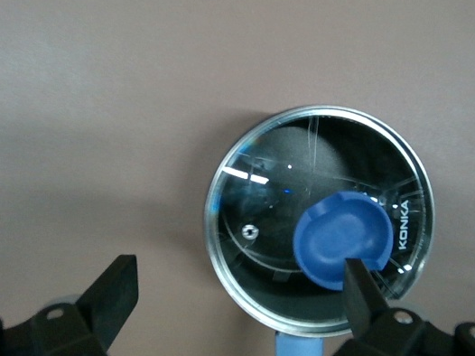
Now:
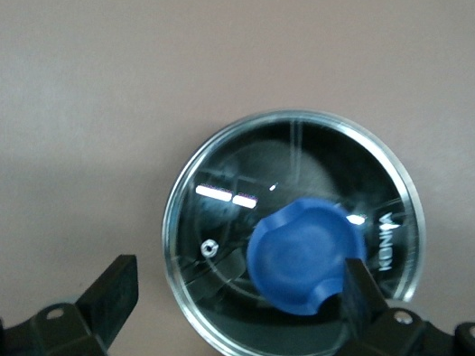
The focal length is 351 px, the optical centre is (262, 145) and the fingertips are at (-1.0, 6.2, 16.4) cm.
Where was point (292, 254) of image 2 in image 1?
[331, 239]
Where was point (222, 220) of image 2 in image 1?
[263, 207]
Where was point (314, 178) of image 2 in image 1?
[329, 160]
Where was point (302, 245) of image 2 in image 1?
[339, 230]
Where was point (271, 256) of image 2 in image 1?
[313, 241]
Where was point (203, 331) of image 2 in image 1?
[242, 302]
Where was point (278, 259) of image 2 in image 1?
[320, 243]
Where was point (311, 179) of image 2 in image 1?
[326, 161]
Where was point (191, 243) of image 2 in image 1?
[232, 226]
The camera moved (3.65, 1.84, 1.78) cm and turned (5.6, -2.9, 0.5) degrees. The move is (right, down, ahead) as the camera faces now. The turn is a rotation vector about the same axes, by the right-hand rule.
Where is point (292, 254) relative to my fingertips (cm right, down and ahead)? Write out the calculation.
Match in image 1: (331, 239)
Lens distortion: small
With the camera's turn undone = (331, 239) rotated by (-5.6, 2.9, -0.5) degrees = (353, 278)
Parallax in x = 353 − 292 = 61 px
Pixels from centre = 353 − 262 = 91 px
Depth = (focal length × move right − pixels from centre × move ahead) / parallax = (351 × 3.65 − 91 × 1.78) / 61 = (1281.15 − 161.98) / 61 = 1119.17 / 61 = 18.3 cm
Right of the camera = (x − centre x) × depth / focal length = (292 − 262) × 18.3 / 351 = 1.6 cm
Down from the camera = (y − centre y) × depth / focal length = (254 − 145) × 18.3 / 351 = 5.7 cm
Offset = (right, down, depth) − fingertips = (1.6, 5.7, 18.3) − (-1.0, 6.2, 16.4) = (2.6, -0.5, 1.9) cm
Between the fingers? no
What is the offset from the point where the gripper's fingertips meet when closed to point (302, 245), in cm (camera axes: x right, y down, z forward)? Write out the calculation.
Match in image 1: (339, 230)
Lens distortion: small
With the camera's turn undone = (339, 230) rotated by (-5.6, 2.9, -0.5) degrees = (361, 268)
Parallax in x = 361 − 302 = 59 px
Pixels from centre = 361 − 262 = 99 px
Depth = (focal length × move right − pixels from centre × move ahead) / parallax = (351 × 3.65 − 99 × 1.78) / 59 = (1281.15 − 176.22) / 59 = 1104.93 / 59 = 18.7 cm
Right of the camera = (x − centre x) × depth / focal length = (302 − 262) × 18.7 / 351 = 2.1 cm
Down from the camera = (y − centre y) × depth / focal length = (245 − 145) × 18.7 / 351 = 5.3 cm
Offset = (right, down, depth) − fingertips = (2.1, 5.3, 18.7) − (-1.0, 6.2, 16.4) = (3.1, -0.9, 2.3) cm
Between the fingers? no
